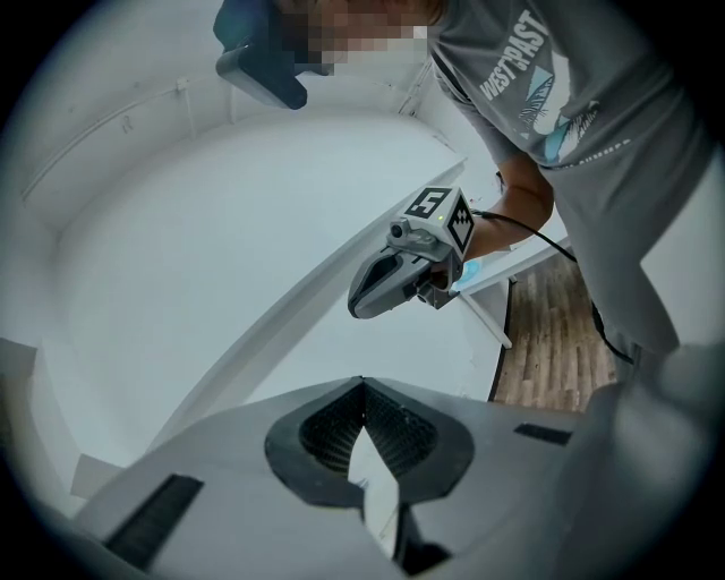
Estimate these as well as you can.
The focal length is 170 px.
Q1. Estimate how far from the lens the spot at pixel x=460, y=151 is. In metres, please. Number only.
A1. 1.758

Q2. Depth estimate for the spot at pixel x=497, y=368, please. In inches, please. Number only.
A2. 40.1

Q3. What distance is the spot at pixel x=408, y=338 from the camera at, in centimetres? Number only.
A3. 88.5

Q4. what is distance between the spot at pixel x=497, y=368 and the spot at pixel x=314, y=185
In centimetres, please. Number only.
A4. 170.5

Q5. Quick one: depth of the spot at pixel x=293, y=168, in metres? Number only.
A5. 0.772

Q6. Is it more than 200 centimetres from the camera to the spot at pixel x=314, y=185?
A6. No

